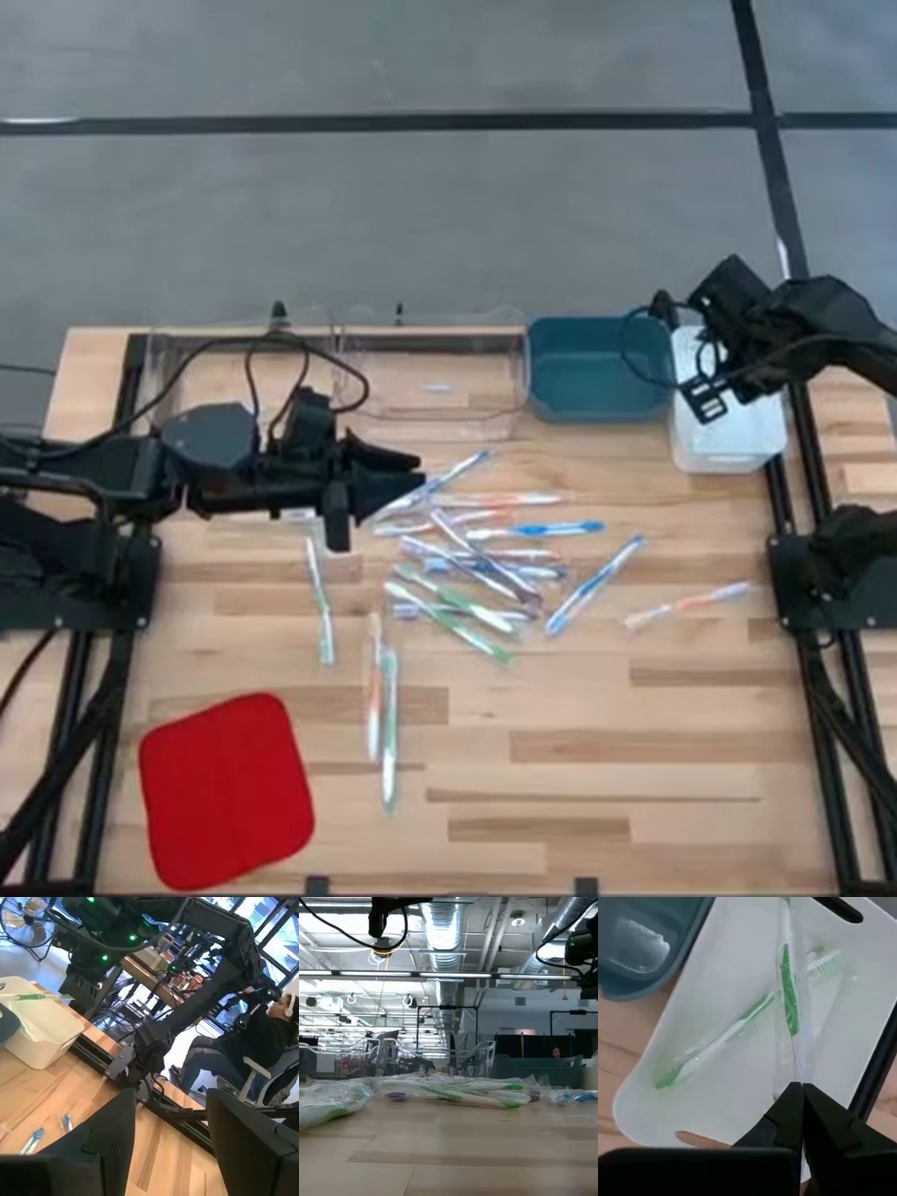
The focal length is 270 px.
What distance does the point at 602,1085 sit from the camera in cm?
23.1

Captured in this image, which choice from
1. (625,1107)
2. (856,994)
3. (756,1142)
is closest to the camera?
(756,1142)

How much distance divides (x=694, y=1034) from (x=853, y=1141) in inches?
7.66

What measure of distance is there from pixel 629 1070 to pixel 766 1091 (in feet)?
0.391

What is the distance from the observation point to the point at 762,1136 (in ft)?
0.206

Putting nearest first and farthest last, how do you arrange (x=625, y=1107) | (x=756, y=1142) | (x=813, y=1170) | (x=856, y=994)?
1. (x=756, y=1142)
2. (x=813, y=1170)
3. (x=625, y=1107)
4. (x=856, y=994)

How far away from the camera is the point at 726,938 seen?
23.3 centimetres

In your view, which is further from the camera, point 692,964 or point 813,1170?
point 692,964

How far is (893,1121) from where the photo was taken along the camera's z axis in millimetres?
286

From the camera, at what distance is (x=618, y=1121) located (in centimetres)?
15.6

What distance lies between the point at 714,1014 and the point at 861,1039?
12.4 centimetres

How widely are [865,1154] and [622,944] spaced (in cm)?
22.8

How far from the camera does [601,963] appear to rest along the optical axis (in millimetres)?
217

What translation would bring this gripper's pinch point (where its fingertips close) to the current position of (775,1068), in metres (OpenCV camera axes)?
(0.004, 0.002, 0.144)

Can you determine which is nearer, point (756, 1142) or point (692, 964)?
point (756, 1142)

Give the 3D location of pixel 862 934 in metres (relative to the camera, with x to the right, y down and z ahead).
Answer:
(0.085, -0.084, 0.191)

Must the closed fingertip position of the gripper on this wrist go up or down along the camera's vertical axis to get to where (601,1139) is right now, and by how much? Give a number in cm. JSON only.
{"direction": "down", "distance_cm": 5.9}

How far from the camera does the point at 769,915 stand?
235 millimetres

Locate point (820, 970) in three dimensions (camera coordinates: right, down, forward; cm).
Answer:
(6.8, -7.0, 24.4)

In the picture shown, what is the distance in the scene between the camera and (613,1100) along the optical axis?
0.765ft

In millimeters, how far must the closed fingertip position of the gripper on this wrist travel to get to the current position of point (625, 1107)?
108

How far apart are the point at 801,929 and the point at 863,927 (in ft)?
0.200

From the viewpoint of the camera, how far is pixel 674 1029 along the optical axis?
23.5 cm

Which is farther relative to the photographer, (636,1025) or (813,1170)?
(636,1025)

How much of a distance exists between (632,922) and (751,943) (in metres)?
0.094

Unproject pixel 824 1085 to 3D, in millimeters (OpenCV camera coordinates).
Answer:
(60, 31, 203)

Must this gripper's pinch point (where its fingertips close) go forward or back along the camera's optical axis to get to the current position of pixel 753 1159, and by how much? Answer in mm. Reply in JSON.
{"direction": "back", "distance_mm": 73}
